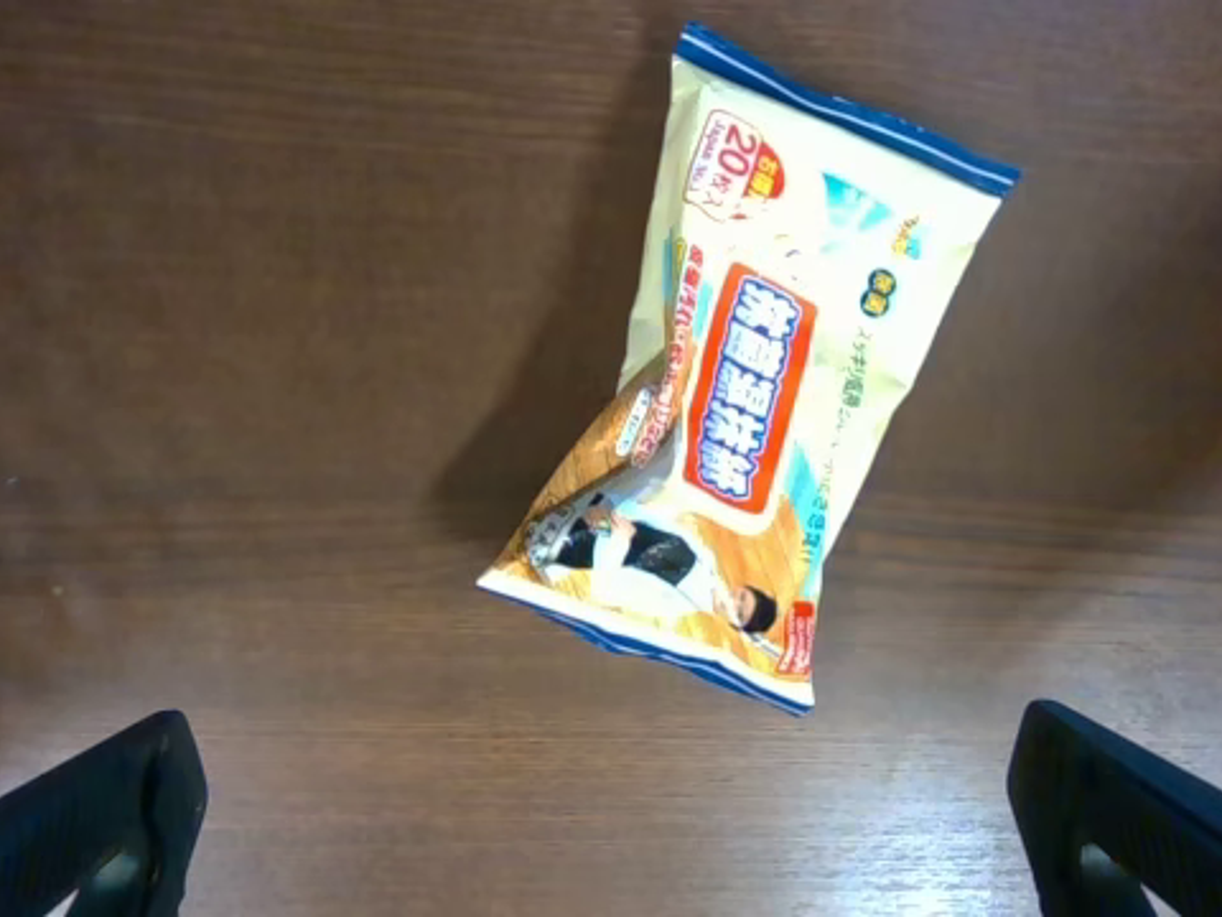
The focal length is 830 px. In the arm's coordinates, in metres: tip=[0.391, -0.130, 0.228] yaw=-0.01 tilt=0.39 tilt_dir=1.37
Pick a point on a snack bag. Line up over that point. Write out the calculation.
Snack bag: at (823, 207)
Where the gripper would land: (567, 517)
Offset right in the image ≈ 0.093 m
Offset up in the image ≈ 0.112 m
Image right, in the arm's axes = (cos(yaw), sin(yaw)) = (cos(-0.01), sin(-0.01)) = (1.000, -0.010)
Image up, in the arm's axes = (-sin(yaw), cos(yaw)) = (0.010, 1.000)
Move = offset right * image right + offset up * image up = 0.093 * (1.000, -0.010) + 0.112 * (0.010, 1.000) = (0.094, 0.111) m
Target = tip + move = (0.391, -0.130) + (0.094, 0.111) = (0.485, -0.019) m
Length of the move = sqrt(0.094^2 + 0.111^2) = 0.145 m
Already lined up (within 0.02 m)? 0.145 >= 0.02, so no
